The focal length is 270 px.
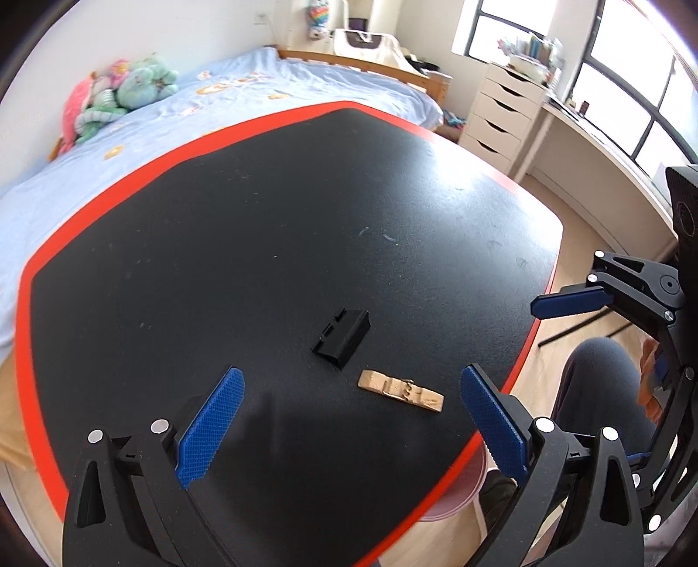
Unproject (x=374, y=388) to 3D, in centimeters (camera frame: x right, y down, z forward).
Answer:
(1.4, 5.9, 16.4)

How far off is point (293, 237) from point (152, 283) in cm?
13.6

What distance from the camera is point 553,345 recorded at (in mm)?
776

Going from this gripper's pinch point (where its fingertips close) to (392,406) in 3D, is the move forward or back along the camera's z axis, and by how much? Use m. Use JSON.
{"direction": "forward", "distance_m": 0.033}

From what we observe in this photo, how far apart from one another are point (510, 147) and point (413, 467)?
1.59 metres

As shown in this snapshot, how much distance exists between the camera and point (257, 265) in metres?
0.21

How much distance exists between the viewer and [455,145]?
40.6 cm

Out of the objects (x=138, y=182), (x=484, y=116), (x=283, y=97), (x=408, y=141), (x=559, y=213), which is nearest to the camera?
(x=138, y=182)

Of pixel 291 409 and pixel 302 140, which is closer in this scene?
pixel 291 409

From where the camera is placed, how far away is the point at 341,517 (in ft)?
0.40

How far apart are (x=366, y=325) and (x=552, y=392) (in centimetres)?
87.6

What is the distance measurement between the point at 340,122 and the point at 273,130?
0.12m

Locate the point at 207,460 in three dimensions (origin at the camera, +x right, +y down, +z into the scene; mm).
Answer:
(-48, 55, 67)

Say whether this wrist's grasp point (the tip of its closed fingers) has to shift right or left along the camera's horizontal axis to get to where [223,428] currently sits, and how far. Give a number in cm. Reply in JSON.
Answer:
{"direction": "left", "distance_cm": 4.8}

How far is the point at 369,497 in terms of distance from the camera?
0.13 metres

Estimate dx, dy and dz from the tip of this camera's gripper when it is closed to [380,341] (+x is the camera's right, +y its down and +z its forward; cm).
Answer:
(2.0, -0.2, 5.8)

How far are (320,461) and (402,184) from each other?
296 mm

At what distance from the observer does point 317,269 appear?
0.22 metres

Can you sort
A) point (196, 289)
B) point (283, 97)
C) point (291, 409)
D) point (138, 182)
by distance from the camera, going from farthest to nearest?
1. point (283, 97)
2. point (138, 182)
3. point (196, 289)
4. point (291, 409)

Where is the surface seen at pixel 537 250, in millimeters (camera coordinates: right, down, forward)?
(232, -57, 276)

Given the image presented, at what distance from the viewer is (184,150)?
312 millimetres

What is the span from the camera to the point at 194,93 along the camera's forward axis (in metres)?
0.69

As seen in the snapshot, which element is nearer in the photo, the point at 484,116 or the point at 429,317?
the point at 429,317

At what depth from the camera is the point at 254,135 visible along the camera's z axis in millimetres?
342

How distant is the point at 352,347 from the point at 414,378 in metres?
0.05

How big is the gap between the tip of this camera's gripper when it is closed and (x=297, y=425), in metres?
0.06

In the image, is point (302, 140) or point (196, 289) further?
point (302, 140)
